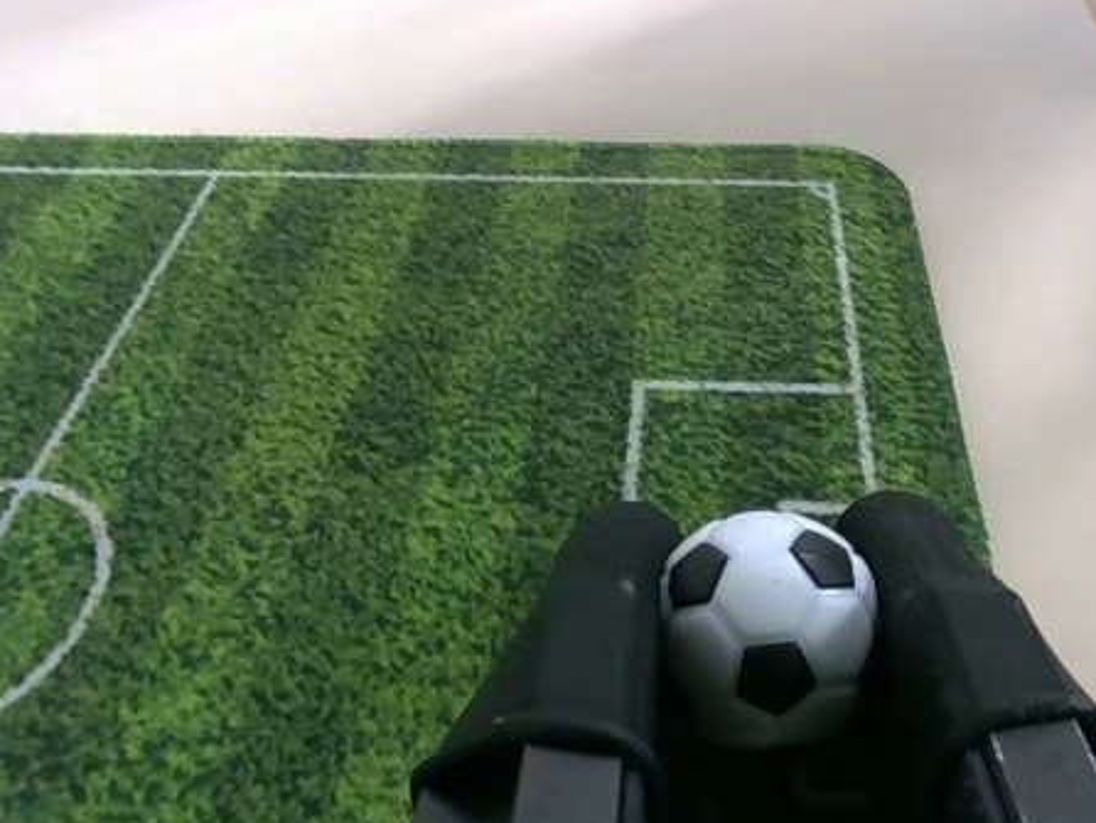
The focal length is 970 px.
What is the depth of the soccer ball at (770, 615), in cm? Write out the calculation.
Physical size ≈ 2.0 cm
Edges: (762, 511), (780, 746)
Apparent size = √((780 − 762)² + (746 − 511)²) = 236 px
Depth = focal length × physical size / apparent size = 970 × 2.0 / 236 = 8.2 cm
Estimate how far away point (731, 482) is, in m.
0.119
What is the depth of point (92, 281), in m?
0.148
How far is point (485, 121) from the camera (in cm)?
18.6
